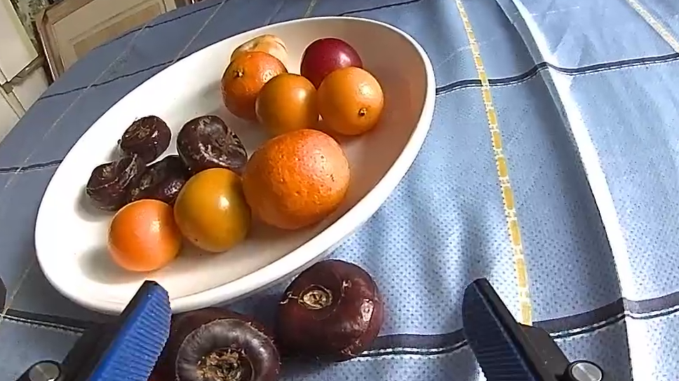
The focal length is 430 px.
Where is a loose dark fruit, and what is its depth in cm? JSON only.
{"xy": [330, 307], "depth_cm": 15.0}
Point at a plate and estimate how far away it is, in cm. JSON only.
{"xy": [405, 141], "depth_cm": 18.7}
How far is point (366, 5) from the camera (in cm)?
40.7
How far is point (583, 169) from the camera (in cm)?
17.4
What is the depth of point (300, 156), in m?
0.173
